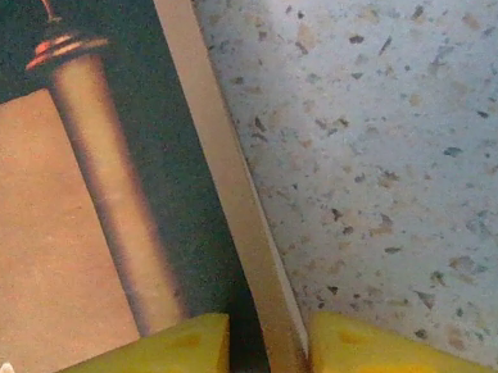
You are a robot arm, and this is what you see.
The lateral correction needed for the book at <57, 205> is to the left.
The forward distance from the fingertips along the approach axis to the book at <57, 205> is 0.013 m.
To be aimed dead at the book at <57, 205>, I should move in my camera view up.
